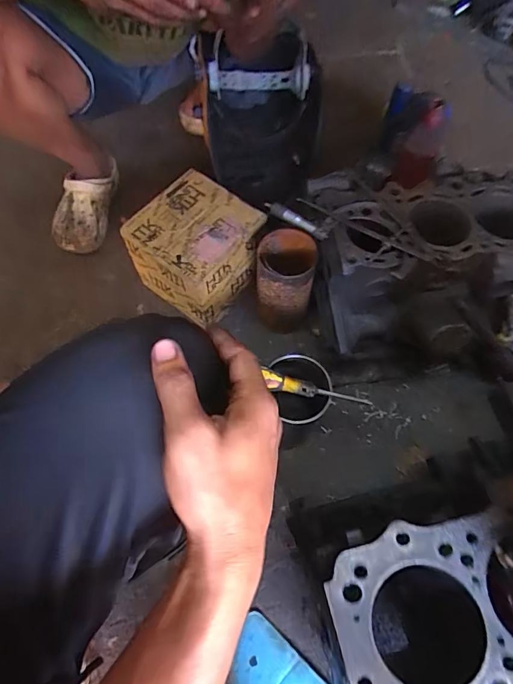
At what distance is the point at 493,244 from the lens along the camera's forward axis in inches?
23.00

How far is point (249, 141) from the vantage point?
0.85 m

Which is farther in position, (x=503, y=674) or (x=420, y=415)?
(x=420, y=415)

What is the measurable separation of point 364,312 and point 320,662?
50.8 centimetres

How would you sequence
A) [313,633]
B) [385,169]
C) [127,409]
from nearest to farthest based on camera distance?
1. [127,409]
2. [313,633]
3. [385,169]

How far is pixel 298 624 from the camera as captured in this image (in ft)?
2.05

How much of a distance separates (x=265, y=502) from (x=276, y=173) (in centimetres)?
78.2

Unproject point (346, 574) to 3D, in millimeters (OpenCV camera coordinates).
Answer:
(79, 205, 378)

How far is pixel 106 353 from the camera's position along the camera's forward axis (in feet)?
0.87

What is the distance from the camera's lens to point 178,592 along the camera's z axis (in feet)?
0.76

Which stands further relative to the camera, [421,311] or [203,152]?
[203,152]

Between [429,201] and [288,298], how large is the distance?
10.04 inches

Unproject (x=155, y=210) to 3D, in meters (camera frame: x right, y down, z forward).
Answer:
(-0.176, -0.229, 0.746)

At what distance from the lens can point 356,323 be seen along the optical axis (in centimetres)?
69.2

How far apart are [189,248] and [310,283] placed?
0.21 metres

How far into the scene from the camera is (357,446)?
74.0 centimetres

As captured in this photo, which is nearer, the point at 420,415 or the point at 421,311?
the point at 421,311

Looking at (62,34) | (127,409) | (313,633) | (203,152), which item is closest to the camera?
(127,409)

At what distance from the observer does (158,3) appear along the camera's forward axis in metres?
0.44

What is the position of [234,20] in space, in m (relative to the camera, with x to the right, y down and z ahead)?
(-0.026, -0.381, 0.508)

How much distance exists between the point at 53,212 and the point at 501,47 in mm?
1221

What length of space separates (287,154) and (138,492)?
0.74 metres

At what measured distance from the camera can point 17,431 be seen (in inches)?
10.73
